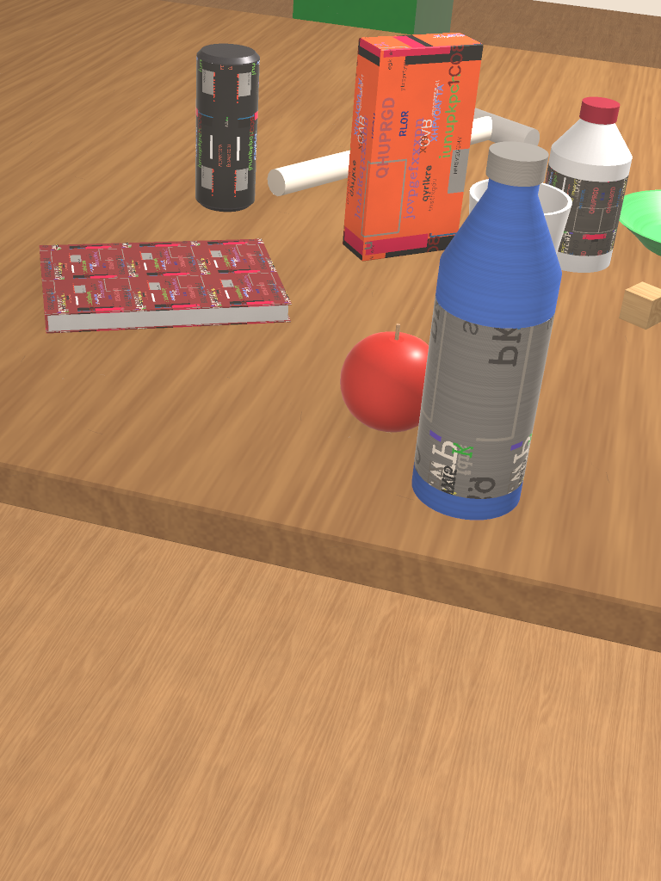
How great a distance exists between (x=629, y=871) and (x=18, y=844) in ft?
2.194

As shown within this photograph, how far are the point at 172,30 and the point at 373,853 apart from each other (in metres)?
1.059

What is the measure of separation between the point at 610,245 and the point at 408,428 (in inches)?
13.57

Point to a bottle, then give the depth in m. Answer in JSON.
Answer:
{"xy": [590, 184], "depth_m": 0.947}

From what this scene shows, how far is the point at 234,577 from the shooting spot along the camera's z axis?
1.690 m

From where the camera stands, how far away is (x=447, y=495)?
676 mm

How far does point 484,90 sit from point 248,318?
0.693 meters

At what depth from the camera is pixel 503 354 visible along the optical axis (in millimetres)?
623

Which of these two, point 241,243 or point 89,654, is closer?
point 241,243

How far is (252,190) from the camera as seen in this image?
105.0 centimetres

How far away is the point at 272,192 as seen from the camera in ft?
3.570

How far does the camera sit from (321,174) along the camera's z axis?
3.603 ft

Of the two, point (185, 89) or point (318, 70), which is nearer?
point (185, 89)

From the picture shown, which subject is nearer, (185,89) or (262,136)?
(262,136)

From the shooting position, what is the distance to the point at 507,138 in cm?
123.5

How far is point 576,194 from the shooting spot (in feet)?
3.131

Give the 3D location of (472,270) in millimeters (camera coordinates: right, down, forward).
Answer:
(72, -87, 608)

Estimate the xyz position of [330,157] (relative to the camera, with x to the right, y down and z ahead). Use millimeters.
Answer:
(0, -266, 1112)
